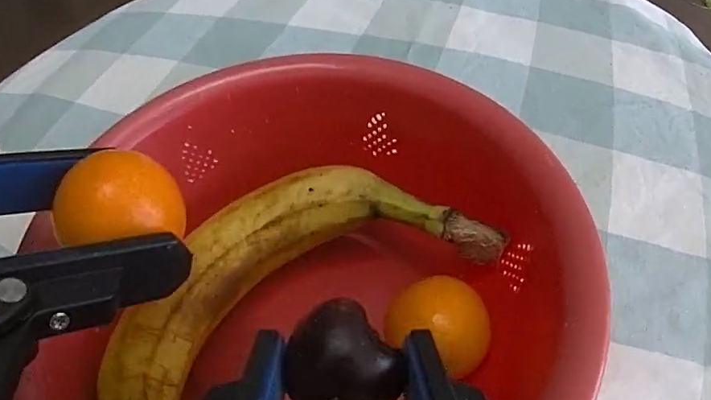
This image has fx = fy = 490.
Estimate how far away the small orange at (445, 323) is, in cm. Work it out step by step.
Actual span ~ 3.5 cm
Edge pixels: (395, 297), (488, 346)
Span in the image = sqrt((488 - 395)**2 + (346 - 297)**2) = 105 px
Depth = focal length * actual span / span in the image = 490 * 3.5 / 105 = 16.3 cm
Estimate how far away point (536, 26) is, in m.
0.290
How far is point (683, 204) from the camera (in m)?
0.201
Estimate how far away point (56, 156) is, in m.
0.126
